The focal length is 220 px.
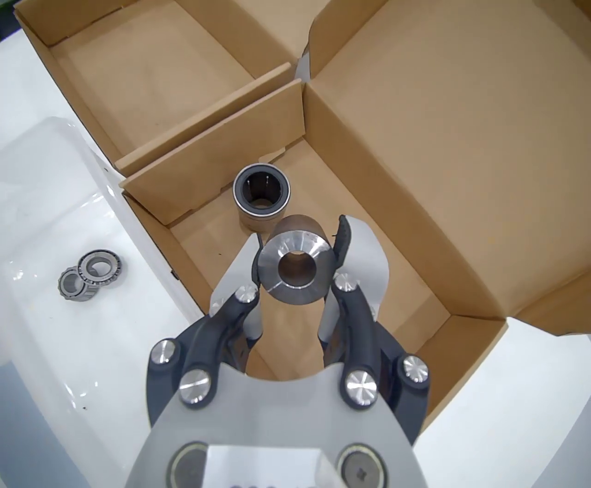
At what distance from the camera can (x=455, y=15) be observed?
0.159 meters

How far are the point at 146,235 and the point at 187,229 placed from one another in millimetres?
92

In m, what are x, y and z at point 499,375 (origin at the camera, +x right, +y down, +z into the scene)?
(0.250, 0.171, 0.236)

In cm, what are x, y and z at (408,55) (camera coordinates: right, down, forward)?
(10.3, -15.3, 18.0)

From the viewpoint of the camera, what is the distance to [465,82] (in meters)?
0.167

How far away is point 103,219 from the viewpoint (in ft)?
0.802

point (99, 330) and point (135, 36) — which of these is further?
point (135, 36)

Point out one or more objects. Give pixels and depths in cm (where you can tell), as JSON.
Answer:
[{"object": "larger bearing", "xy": [99, 267], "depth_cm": 22.9}, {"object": "bright sleeve", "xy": [295, 269]}, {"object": "smaller bearing", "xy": [71, 282], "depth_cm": 22.0}, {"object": "dark sleeve", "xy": [261, 198], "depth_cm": 23.8}]

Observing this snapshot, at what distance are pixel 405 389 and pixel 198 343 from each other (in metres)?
0.064

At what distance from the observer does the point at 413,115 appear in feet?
0.619

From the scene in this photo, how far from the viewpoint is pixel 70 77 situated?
10.79 inches

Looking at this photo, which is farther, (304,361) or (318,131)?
(318,131)

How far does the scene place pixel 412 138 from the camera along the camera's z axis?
19.3cm

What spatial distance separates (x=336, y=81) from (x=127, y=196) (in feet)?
0.727

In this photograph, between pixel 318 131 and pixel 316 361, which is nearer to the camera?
pixel 316 361

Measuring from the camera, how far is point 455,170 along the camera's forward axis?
18.3 centimetres

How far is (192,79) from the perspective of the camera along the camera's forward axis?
287 mm

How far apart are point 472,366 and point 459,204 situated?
0.461 ft
